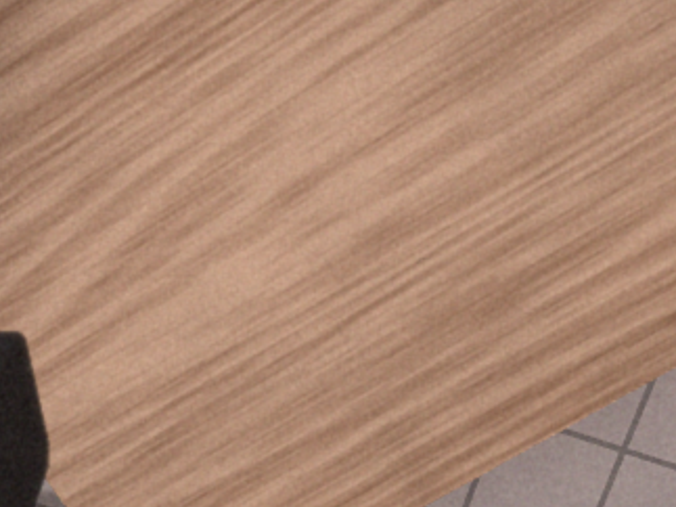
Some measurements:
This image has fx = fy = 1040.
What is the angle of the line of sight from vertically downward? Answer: 17 degrees
